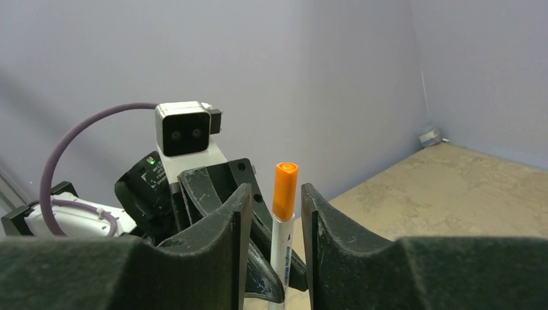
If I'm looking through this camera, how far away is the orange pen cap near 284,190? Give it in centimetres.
14.6 centimetres.
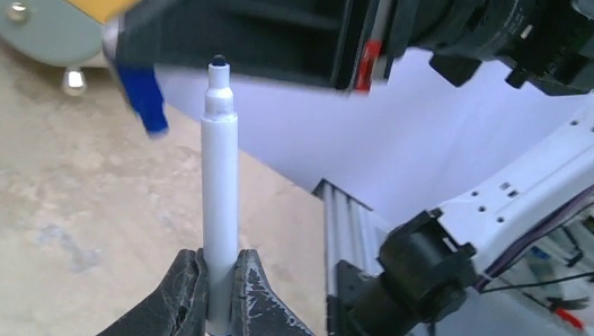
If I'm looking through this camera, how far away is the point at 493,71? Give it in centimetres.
71.1 centimetres.
